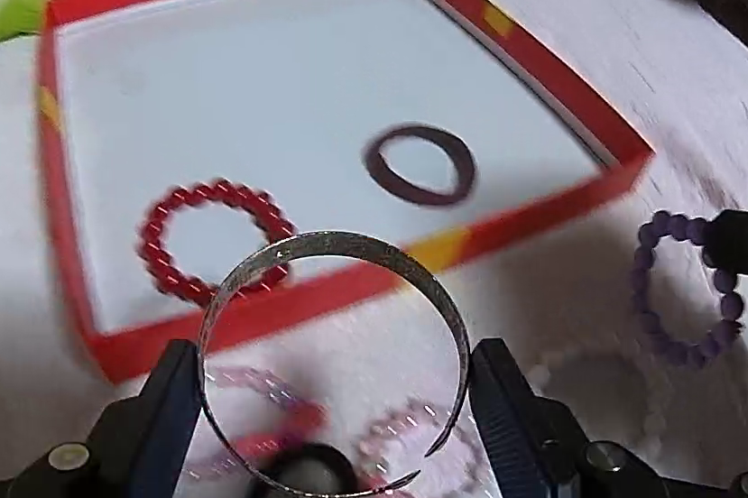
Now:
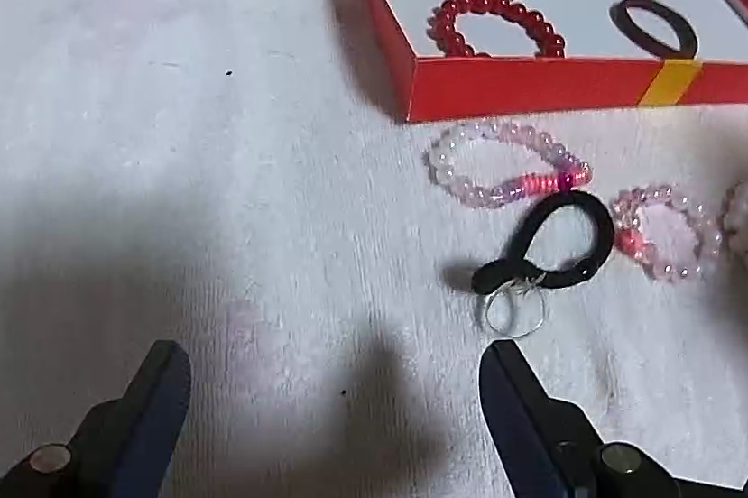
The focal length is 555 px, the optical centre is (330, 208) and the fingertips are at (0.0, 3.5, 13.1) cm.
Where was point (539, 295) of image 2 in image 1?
out of view
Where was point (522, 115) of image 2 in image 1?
[245, 346]
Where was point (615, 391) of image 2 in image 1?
out of view
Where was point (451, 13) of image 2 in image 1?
[160, 222]
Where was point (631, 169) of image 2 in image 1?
[383, 383]
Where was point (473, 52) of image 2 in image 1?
[180, 281]
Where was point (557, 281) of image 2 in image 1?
out of view
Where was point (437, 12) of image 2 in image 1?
[147, 218]
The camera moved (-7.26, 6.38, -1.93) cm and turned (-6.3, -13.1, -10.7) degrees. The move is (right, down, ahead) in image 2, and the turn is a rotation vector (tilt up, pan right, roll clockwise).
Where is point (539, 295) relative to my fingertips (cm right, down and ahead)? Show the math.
Match in image 1: out of view, so can't triangulate
Depth ≈ 17.4 cm
Right of the camera ≈ 7.0 cm
Down from the camera ≈ 2.9 cm
From the fingertips = (right, down, depth) - fingertips = (7.0, 2.9, 17.4) - (0.0, 3.5, 13.1) = (7.0, -0.6, 4.3) cm
Between the fingers? no
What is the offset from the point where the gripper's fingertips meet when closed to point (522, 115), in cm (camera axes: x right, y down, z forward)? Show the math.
Match in image 1: (245, 346)
Lens distortion: too large to triangulate
Depth ≈ 21.9 cm
Right of the camera ≈ 8.0 cm
Down from the camera ≈ -3.9 cm
From the fingertips = (right, down, depth) - fingertips = (8.0, -3.9, 21.9) - (0.0, 3.5, 13.1) = (8.0, -7.4, 8.8) cm
Between the fingers? no
